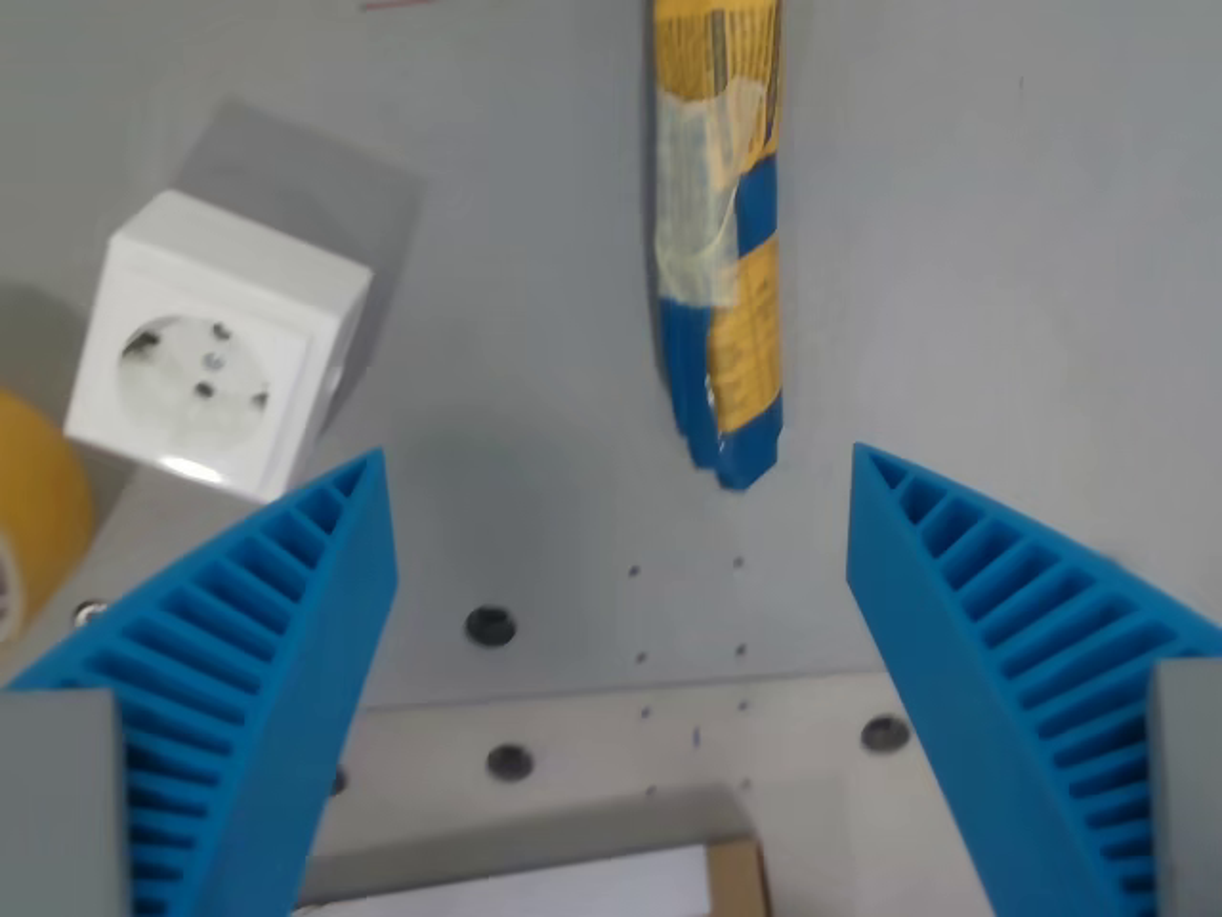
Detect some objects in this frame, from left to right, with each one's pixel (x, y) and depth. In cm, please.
- yellow tape roll: [46, 507]; 35.7 cm
- white power socket: [216, 344]; 32.6 cm
- blue and yellow wrapper: [716, 62]; 29.7 cm

